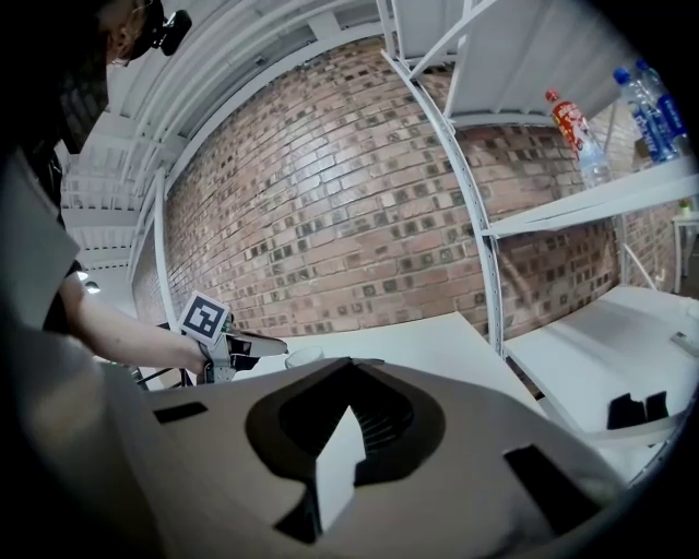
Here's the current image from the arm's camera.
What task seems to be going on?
Someone seems to be using a hand-held gripper around a clear cup or glass on a white table.
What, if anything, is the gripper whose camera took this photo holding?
Nothing that can be clearly seen.
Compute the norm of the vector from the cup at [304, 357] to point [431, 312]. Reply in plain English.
The actual distance between the cup at [304, 357] and point [431, 312] is close to 17.9 inches.
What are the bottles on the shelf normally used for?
They are normally used for holding drinks.
